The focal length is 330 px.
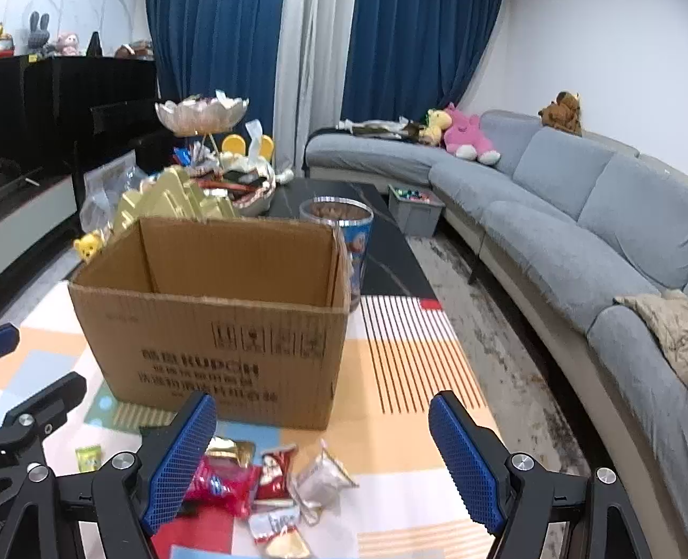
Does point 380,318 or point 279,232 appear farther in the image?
point 380,318

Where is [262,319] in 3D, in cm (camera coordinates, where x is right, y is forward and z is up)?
(-5.5, 21.7, -2.7)

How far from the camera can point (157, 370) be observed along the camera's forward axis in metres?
0.246

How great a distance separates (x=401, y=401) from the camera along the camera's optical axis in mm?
345

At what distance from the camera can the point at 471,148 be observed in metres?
2.034

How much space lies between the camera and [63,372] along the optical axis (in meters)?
0.288

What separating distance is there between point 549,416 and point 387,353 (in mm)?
771

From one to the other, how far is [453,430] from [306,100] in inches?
106.27

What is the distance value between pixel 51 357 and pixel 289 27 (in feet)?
8.839

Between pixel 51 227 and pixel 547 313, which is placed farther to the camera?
pixel 51 227

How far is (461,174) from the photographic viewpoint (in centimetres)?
155.8

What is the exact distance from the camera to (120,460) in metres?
0.062

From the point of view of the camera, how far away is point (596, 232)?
1186 millimetres

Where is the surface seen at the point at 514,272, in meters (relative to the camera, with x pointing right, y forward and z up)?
(0.610, 1.068, 0.033)

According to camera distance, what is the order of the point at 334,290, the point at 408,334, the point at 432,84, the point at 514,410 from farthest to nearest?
the point at 432,84, the point at 514,410, the point at 408,334, the point at 334,290

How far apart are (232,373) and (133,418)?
0.477 ft

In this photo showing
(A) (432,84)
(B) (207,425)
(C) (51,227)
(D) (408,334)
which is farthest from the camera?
(A) (432,84)

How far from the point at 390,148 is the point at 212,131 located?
4.976ft

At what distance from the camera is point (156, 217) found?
0.323 metres

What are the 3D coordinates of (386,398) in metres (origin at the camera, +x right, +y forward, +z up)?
(0.049, 0.347, -0.131)

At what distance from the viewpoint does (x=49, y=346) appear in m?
0.317

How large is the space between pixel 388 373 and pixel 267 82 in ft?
8.407

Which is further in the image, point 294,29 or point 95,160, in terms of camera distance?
point 294,29
